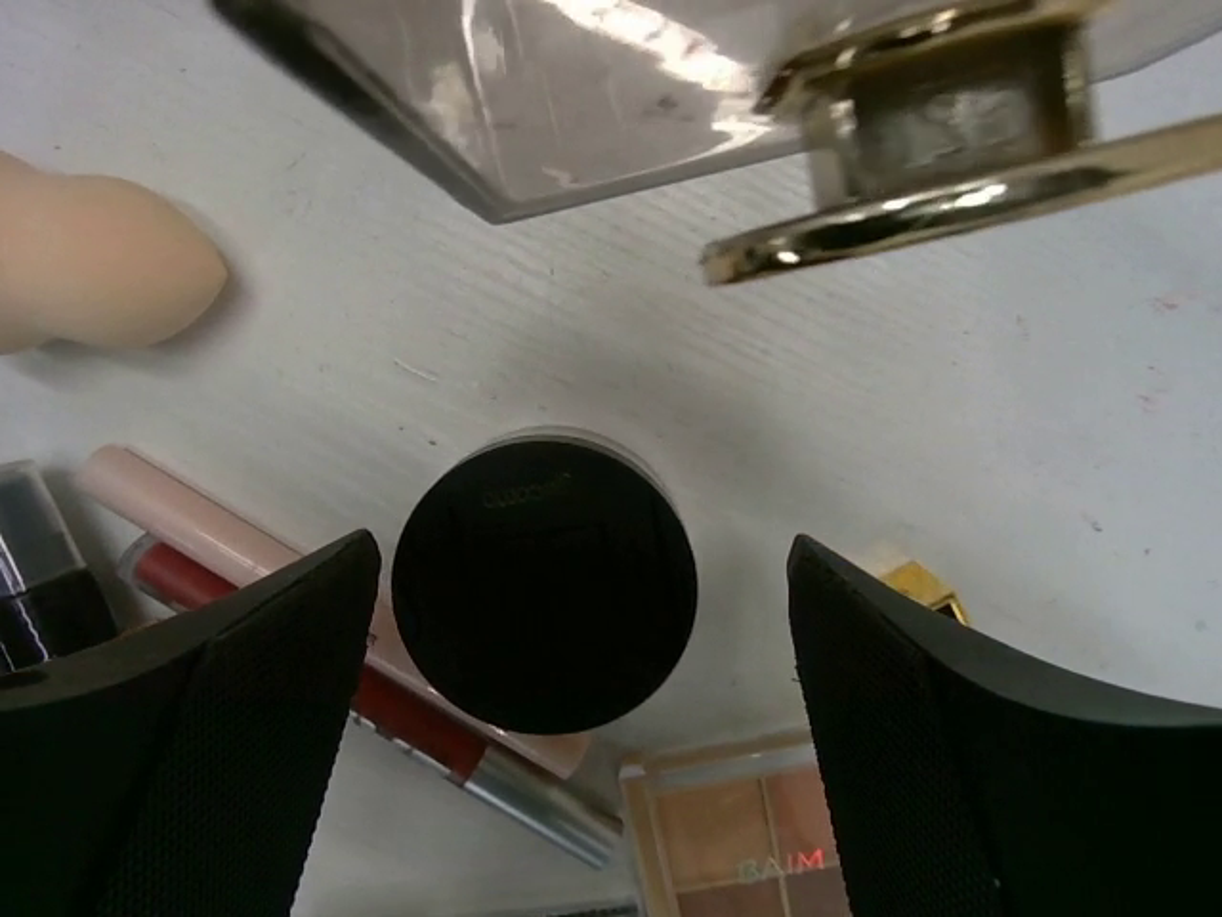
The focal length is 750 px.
Input: Estimate where the palette is relative to the camera in 3D, returning x, y, z in inches with axes x right, y down, z forward.
Output: (1.2, 3.5, 7.2)
Input: Find the lipstick tube in the camera frame (x right, y down, z forward) and report its coordinates in inches.
Output: (-1.9, 2.4, 6.8)
Input: What would the coordinates of the black compact be in the camera's reference frame (x right, y down, z forward), in inches?
Output: (-0.5, 0.9, 5.9)
